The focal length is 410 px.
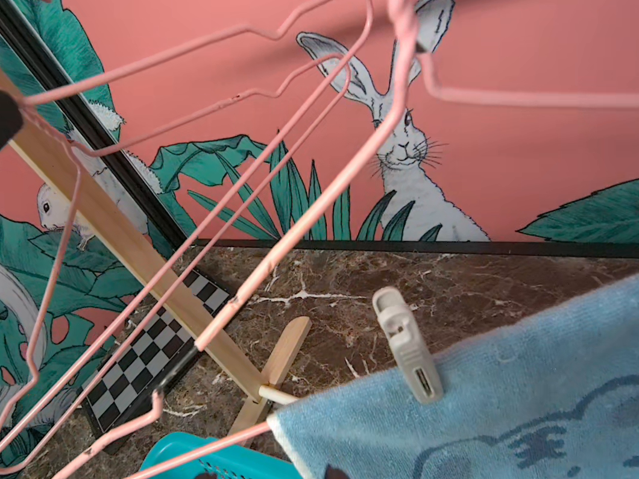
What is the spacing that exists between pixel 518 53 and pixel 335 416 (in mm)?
361

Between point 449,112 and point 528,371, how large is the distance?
0.328 metres

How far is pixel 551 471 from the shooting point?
24.4 centimetres

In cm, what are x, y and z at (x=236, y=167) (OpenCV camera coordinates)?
(-13.9, -10.9, 65.1)

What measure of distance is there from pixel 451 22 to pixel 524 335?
313 mm

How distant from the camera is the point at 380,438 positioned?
0.655 ft

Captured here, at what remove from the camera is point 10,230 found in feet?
1.933

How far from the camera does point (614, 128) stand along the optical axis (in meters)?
0.418

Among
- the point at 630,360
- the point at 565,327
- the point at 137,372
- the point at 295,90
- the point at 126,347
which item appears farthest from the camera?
the point at 126,347

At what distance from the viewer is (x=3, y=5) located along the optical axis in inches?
22.49

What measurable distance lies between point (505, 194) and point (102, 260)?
672mm

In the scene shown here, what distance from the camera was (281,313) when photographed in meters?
0.579

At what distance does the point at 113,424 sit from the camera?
0.516 meters

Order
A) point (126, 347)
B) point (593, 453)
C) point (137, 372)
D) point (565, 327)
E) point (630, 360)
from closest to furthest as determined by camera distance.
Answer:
point (565, 327) < point (630, 360) < point (593, 453) < point (137, 372) < point (126, 347)

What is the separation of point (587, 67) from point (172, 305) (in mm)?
420

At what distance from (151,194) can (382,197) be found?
1.585ft

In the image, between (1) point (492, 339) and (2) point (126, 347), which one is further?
(2) point (126, 347)

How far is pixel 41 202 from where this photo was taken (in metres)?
0.631

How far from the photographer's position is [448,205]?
54.5 cm

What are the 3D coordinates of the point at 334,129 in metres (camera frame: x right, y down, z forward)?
(0.016, -0.130, 0.534)

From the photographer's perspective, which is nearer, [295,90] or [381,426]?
[381,426]

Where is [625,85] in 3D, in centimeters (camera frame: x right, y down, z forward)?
(25.9, -12.2, 39.5)

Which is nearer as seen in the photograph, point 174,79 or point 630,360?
point 630,360
